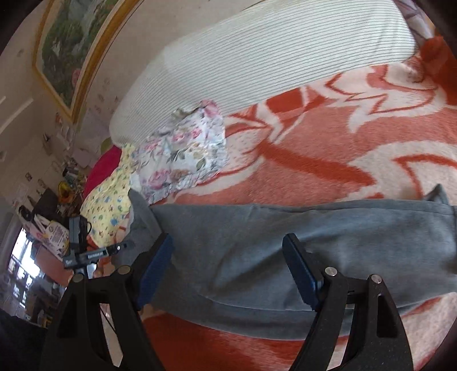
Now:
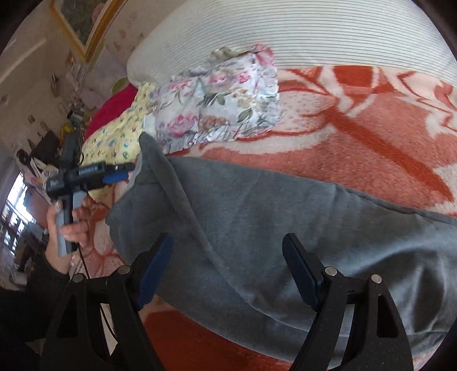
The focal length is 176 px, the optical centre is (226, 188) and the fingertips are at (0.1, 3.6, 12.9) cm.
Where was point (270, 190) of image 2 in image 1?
[211, 218]
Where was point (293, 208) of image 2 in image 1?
[222, 227]
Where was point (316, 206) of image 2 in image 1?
[236, 223]
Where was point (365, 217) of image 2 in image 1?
[267, 223]
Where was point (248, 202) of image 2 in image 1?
[197, 229]
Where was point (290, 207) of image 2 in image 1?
[221, 227]
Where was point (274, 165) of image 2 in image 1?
[220, 199]
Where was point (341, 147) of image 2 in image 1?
[266, 173]
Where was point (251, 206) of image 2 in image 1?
[200, 231]
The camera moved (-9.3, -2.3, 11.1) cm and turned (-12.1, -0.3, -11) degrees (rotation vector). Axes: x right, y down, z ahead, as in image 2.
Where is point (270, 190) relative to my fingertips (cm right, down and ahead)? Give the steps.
In image 1: (211, 218)
Lens distortion: small
Corrected for the turn = (211, 218) rotated by (12.1, 0.3, 11) degrees = (210, 177)
Disparity in x = 210 - 270 = -60 px
Pixels from centre = 210 - 226 = -16 px
Depth = (focal length * move right - pixels from centre * move ahead) / disparity = (176 * (-9.3) - (-16) * 11.1) / (-60) = (-1636.8 - (-177.6)) / (-60) = -1459.2 / (-60) = 24.3 cm
Right of the camera = (x - centre x) * depth / focal length = (270 - 226) * 24.3 / 176 = 6.1 cm
Down from the camera = (y - centre y) * depth / focal length = (190 - 188) * 24.3 / 176 = 0.3 cm
From the fingertips = (right, down, depth) - fingertips = (6.1, 0.3, 24.3) - (0.1, 3.6, 12.9) = (6.0, -3.3, 11.4) cm
Is that point where the fingertips would close? no
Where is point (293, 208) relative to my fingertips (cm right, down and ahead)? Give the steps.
In image 1: (222, 227)
Lens distortion: small
Corrected for the turn = (222, 227) rotated by (12.1, 0.3, 11) degrees = (219, 188)
Disparity in x = 219 - 293 = -74 px
Pixels from centre = 219 - 226 = -7 px
Depth = (focal length * move right - pixels from centre * move ahead) / disparity = (176 * (-9.3) - (-7) * 11.1) / (-74) = (-1636.8 - (-77.7)) / (-74) = -1559.1 / (-74) = 21.1 cm
Right of the camera ~ 8.5 cm
Down from the camera ~ 2.6 cm
From the fingertips = (right, down, depth) - fingertips = (8.5, 2.6, 21.1) - (0.1, 3.6, 12.9) = (8.4, -1.0, 8.2) cm
Is that point where the fingertips would close? no
